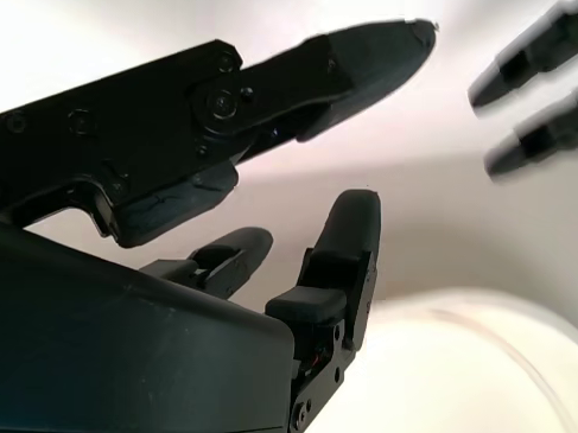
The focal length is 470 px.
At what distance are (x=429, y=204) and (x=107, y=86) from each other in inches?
38.17

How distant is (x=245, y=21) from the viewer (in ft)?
1.06

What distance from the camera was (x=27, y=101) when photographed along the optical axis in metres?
0.36

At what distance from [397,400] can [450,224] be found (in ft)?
1.22

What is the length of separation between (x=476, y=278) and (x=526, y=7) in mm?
695

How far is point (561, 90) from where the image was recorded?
0.59 metres

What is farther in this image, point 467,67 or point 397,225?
point 397,225

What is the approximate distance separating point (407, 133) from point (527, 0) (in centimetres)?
26.6

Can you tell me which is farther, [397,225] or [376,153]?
[397,225]

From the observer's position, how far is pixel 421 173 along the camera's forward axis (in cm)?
87.8

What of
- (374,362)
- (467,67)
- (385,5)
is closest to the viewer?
(385,5)

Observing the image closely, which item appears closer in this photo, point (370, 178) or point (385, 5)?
point (385, 5)

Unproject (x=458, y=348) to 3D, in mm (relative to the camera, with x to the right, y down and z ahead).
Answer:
(333, 259, 939)

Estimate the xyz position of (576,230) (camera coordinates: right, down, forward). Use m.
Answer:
(0.612, 0.030, 1.023)

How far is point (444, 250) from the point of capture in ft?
3.25

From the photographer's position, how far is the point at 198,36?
327mm

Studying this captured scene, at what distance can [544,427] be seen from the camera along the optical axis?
0.92 meters

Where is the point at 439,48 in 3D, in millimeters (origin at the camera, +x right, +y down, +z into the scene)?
(136, -153, 426)

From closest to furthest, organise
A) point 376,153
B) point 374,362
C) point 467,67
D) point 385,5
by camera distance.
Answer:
point 385,5 < point 467,67 < point 376,153 < point 374,362

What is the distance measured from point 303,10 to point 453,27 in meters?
0.15

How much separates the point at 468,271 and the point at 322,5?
792 mm

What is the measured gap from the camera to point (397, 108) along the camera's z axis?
0.55m

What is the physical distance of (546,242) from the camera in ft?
3.34
